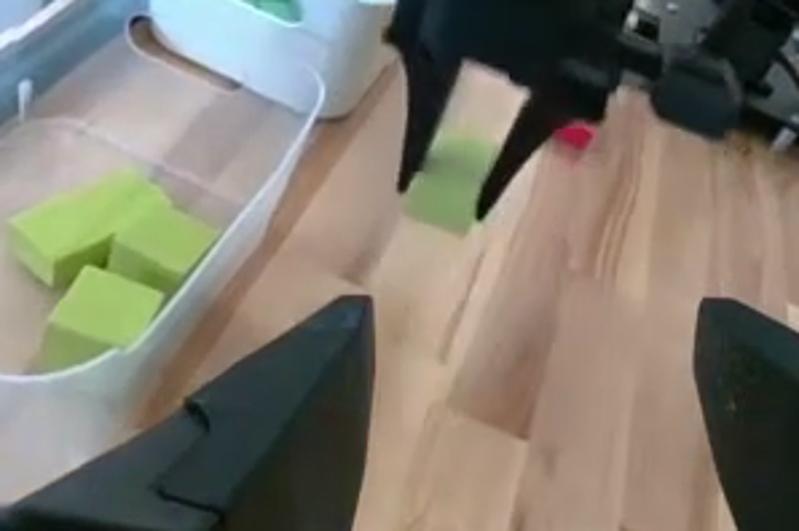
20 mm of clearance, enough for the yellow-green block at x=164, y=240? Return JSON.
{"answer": false}
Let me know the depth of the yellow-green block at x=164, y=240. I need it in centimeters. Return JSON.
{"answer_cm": 33.0}
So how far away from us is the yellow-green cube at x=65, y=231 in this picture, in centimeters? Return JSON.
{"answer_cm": 33.5}
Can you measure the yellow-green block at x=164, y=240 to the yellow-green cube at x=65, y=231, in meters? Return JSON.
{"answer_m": 0.040}
